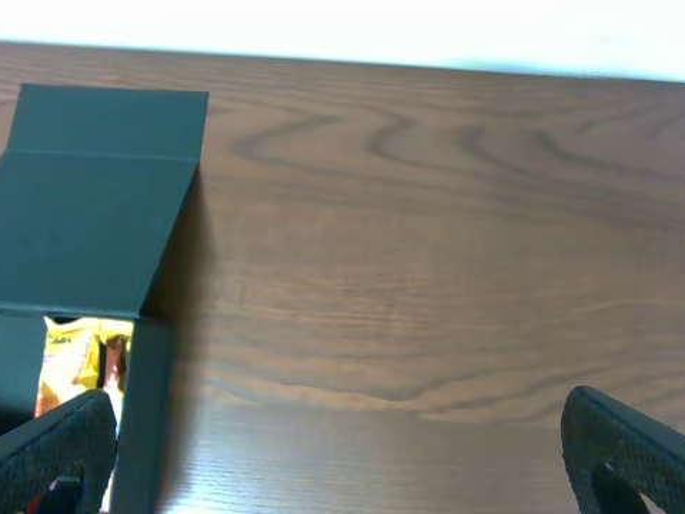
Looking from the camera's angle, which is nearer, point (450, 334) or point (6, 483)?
point (6, 483)

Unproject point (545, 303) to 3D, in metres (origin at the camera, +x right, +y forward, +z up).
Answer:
(0.191, 0.437, -0.043)

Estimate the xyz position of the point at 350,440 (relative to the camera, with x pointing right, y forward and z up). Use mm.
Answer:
(7, 410, -162)

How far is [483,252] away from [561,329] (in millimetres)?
100

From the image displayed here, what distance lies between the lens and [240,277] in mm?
441

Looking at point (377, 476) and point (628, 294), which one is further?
point (628, 294)

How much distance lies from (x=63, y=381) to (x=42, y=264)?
0.327ft

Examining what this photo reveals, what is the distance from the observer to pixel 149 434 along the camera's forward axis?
382mm

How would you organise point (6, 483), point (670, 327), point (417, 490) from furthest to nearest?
point (670, 327) > point (417, 490) > point (6, 483)

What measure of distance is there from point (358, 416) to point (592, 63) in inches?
16.76

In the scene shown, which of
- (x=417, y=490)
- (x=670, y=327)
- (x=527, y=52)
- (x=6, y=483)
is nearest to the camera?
(x=6, y=483)

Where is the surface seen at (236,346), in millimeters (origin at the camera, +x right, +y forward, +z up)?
(-98, 427, -82)

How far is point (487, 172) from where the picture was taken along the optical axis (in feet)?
1.525

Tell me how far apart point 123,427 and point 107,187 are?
0.222 metres

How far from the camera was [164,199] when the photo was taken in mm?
423

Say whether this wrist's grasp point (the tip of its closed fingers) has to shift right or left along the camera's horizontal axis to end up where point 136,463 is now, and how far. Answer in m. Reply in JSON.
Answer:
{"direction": "left", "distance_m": 0.160}

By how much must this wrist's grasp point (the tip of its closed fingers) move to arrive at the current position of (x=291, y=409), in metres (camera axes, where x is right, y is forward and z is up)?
(-0.043, 0.321, -0.102)

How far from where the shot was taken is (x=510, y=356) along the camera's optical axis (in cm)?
42.7

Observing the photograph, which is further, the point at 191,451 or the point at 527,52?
the point at 527,52

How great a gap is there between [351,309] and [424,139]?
0.188 metres

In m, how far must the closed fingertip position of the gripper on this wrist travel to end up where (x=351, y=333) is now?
0.338

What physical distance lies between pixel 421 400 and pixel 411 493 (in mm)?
78

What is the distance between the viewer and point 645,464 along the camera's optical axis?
7.0 centimetres

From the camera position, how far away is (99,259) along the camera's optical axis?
37.6 centimetres

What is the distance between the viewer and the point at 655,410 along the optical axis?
0.418 metres

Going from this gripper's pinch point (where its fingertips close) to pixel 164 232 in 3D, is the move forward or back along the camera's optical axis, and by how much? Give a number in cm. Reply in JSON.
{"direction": "forward", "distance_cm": 30.0}

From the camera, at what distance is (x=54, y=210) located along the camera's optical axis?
41.0cm
